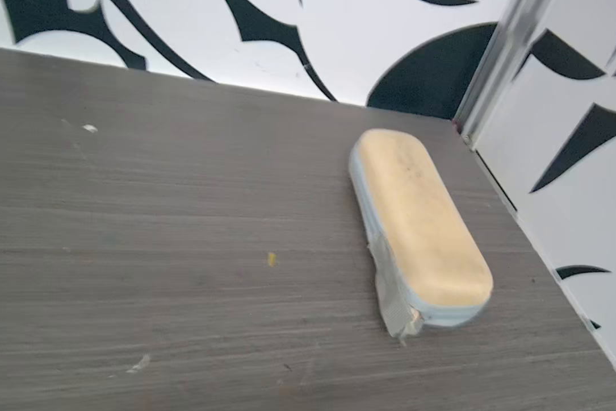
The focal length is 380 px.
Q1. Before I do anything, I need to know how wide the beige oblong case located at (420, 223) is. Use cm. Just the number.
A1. 7

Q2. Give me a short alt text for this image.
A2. Rounded oblong item on wood-grain surface

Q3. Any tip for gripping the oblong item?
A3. Grip it gently across its narrow sides, and watch for the loose grey flap along one edge.

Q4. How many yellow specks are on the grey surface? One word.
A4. One

